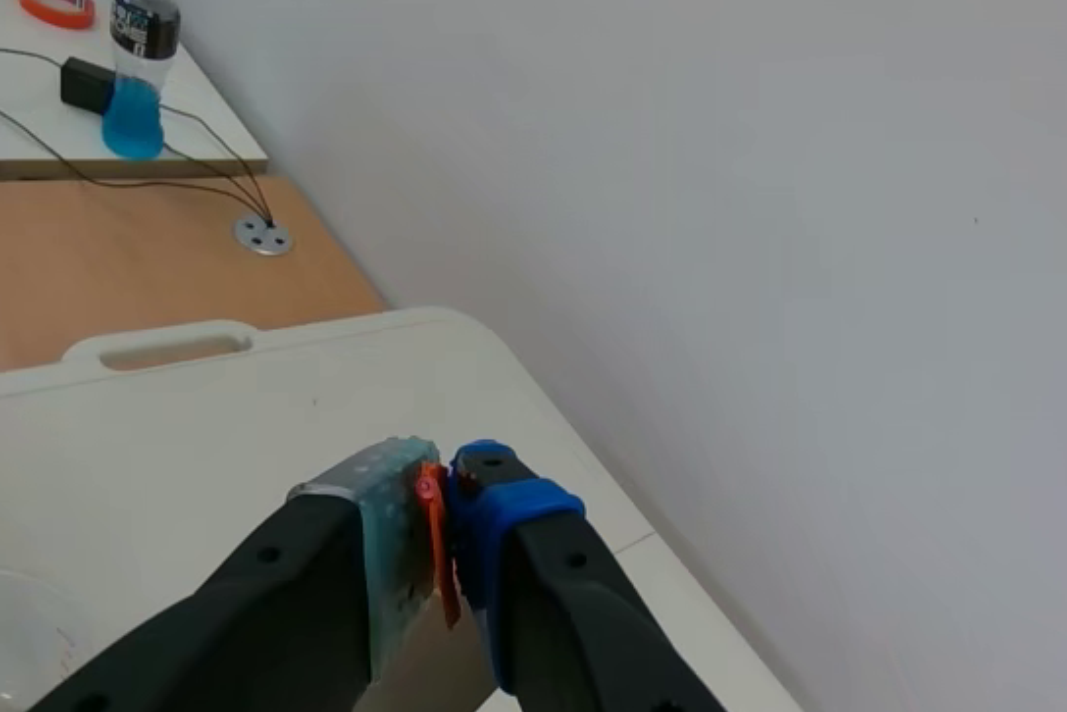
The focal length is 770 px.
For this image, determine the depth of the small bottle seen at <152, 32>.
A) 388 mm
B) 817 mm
B)
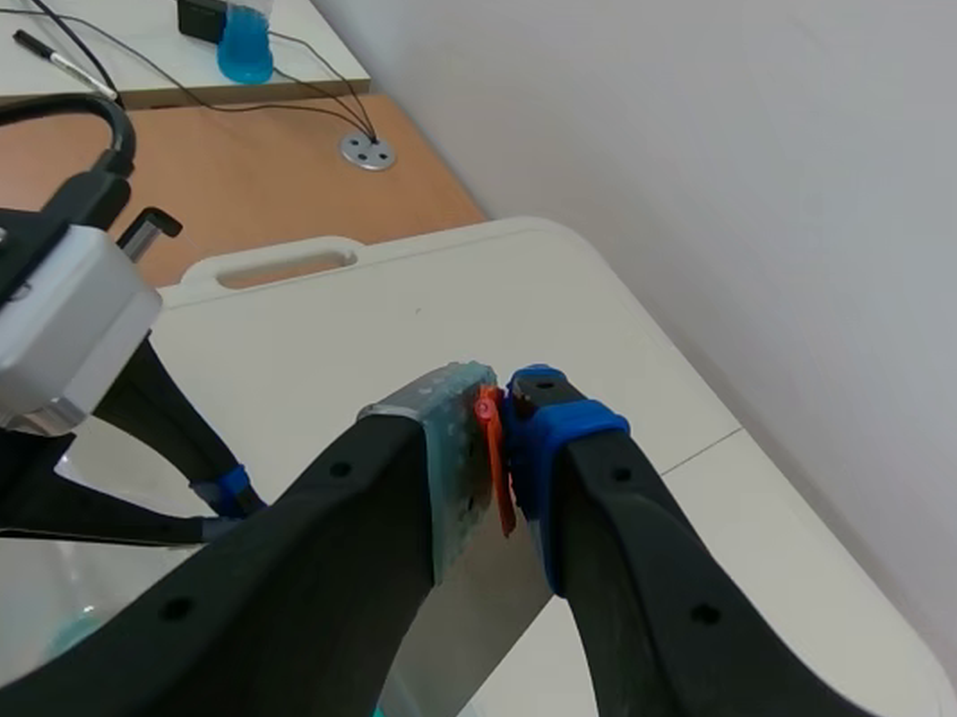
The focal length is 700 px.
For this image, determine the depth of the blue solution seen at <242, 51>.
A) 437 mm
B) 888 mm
B)
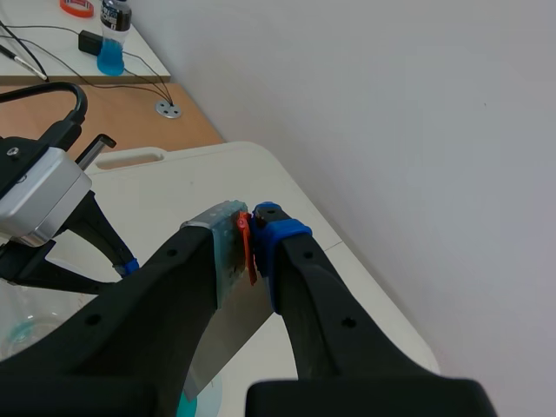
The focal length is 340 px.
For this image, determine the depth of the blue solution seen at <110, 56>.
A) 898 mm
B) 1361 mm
A)
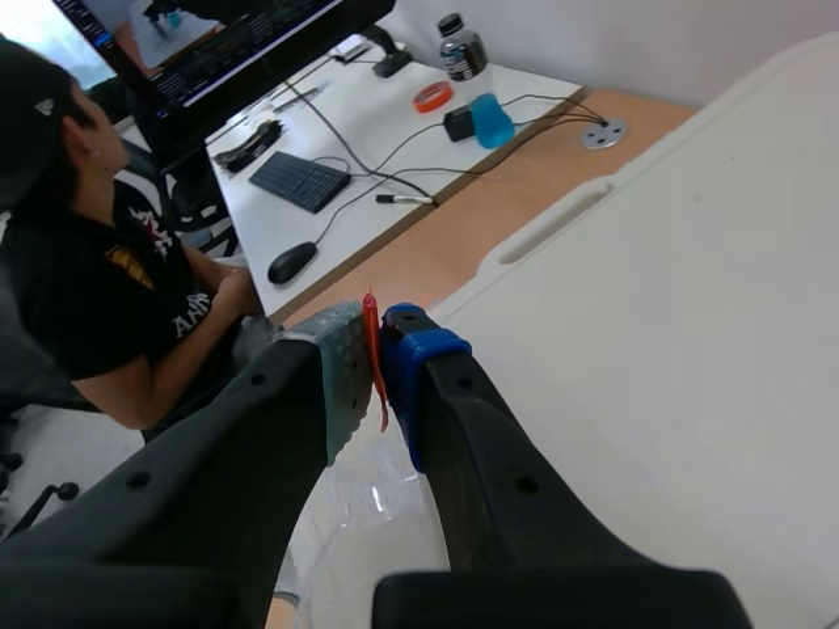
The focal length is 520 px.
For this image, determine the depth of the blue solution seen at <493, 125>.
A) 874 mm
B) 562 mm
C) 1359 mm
A)
